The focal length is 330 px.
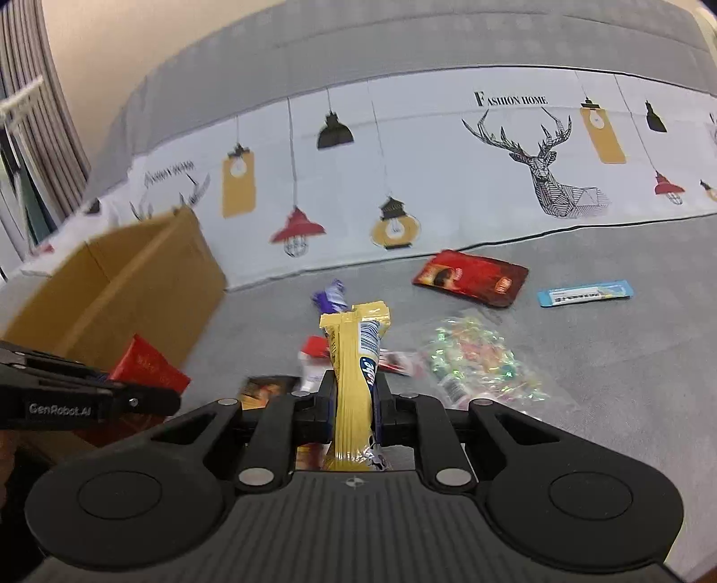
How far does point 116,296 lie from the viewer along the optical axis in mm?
258

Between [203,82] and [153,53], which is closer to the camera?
[203,82]

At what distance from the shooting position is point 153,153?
1.739ft

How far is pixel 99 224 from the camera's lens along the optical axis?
0.516m

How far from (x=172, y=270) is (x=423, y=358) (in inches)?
11.38

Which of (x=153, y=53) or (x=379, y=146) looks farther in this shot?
(x=153, y=53)

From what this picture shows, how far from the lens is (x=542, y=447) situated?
0.201ft

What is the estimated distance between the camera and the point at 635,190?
0.368 m

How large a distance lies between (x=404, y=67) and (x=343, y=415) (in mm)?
553

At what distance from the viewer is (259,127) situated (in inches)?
19.39

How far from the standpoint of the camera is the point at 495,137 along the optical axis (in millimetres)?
429

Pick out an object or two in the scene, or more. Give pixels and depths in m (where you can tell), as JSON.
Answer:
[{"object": "clear candy bag", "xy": [479, 358]}, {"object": "light blue bar", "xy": [585, 292], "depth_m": 0.281}, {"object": "yellow snack packet", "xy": [356, 358], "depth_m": 0.137}, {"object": "red pouch", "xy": [471, 278], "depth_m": 0.339}, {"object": "printed white cover", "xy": [403, 179], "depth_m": 0.443}, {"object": "cardboard box", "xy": [120, 287], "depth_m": 0.264}]

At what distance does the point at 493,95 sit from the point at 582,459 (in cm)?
55.3

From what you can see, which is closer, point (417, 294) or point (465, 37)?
point (417, 294)

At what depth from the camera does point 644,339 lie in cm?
21.8

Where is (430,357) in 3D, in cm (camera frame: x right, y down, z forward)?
(6.1, 4.6, 27.8)

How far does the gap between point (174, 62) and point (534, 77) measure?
74.6 centimetres

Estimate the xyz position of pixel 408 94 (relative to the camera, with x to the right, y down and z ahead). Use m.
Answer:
(0.080, -0.329, 0.453)
